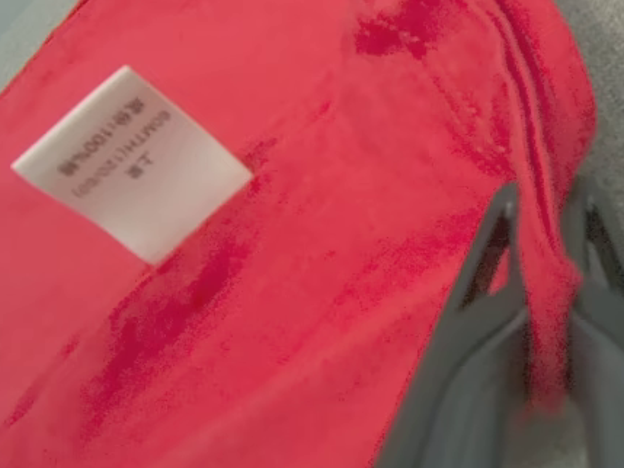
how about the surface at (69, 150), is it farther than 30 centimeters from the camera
No.
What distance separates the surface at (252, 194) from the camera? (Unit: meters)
Around 0.170 meters.
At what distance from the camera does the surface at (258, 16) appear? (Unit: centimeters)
Roughly 19.8 centimeters.
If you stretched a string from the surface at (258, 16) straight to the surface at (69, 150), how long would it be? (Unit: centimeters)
I get 6.5 centimeters.
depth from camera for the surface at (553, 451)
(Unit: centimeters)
The depth is 11.2 centimeters.
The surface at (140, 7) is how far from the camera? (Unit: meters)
0.252 meters, roughly.
